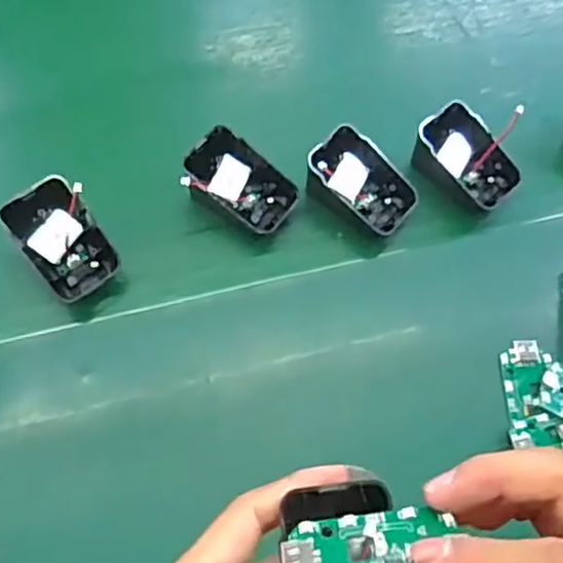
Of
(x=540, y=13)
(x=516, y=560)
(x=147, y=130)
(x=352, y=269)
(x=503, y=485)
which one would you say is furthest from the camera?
(x=147, y=130)

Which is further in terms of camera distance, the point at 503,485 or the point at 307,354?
the point at 307,354

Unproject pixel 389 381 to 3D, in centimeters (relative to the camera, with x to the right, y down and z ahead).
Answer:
(6.1, 5.5, 39.1)

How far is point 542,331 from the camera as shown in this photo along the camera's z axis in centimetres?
40.4

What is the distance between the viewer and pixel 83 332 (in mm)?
382

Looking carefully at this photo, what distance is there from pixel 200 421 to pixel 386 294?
0.425 ft

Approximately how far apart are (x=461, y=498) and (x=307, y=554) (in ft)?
0.19

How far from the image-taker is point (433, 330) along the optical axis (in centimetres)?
40.3

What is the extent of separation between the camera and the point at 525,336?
401 millimetres

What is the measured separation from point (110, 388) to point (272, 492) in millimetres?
140

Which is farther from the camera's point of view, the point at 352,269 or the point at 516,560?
the point at 352,269

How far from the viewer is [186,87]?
0.62 m

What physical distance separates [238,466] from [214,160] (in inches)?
7.09

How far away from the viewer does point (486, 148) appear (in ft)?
1.45

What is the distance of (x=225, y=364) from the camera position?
0.39 m

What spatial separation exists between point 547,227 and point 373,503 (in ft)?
0.89

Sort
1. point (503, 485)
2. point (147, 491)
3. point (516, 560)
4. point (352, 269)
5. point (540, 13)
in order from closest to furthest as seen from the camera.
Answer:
point (516, 560), point (503, 485), point (147, 491), point (352, 269), point (540, 13)

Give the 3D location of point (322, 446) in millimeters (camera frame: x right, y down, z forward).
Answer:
(22, 88, 378)

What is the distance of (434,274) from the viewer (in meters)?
0.42

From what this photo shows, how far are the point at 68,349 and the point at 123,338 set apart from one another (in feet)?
0.10

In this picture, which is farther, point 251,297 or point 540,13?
point 540,13

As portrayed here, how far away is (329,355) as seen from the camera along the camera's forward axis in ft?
1.29

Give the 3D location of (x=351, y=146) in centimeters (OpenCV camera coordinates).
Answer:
(4.5, -8.7, 43.3)
